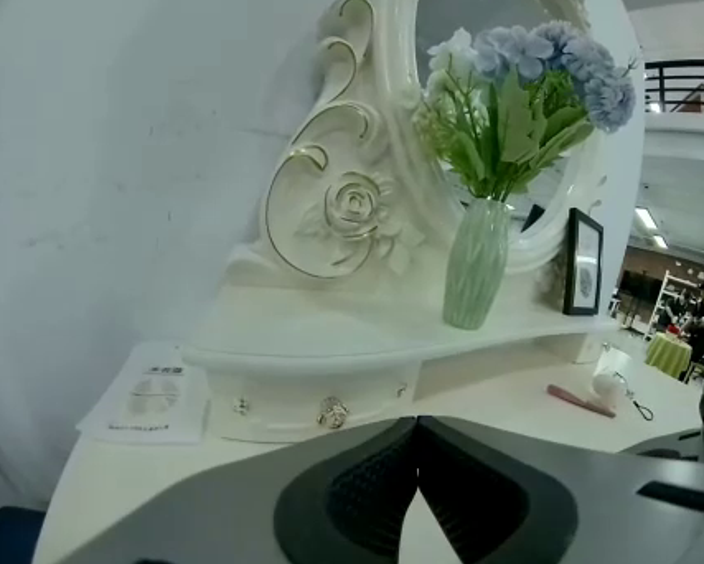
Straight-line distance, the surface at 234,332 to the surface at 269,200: 5.0 inches.
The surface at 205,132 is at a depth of 9.3 inches.
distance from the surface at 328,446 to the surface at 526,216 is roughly 21.6 inches
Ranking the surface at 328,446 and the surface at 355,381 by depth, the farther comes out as the surface at 355,381.
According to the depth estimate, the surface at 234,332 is 7.0 inches from the camera.
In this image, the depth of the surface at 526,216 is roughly 17.0 inches.
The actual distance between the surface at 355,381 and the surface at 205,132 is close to 11.2 inches.
